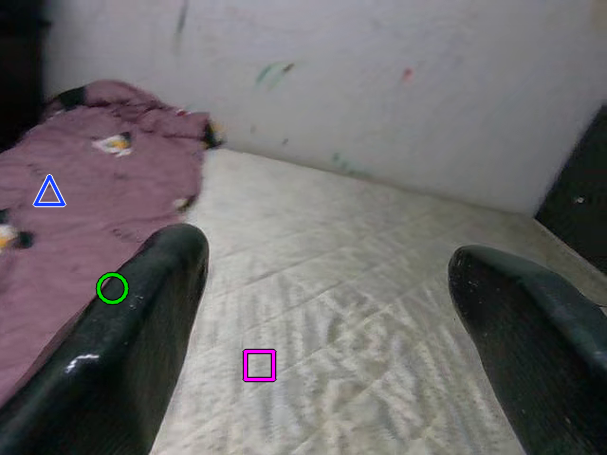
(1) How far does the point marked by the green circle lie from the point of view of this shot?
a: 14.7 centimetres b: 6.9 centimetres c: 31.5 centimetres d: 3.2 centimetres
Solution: b
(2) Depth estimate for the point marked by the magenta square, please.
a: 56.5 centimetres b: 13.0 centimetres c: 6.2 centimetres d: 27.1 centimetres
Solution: a
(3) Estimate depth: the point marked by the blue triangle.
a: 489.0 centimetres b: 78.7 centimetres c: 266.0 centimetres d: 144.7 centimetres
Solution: b
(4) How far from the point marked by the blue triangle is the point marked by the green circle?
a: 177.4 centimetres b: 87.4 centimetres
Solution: b
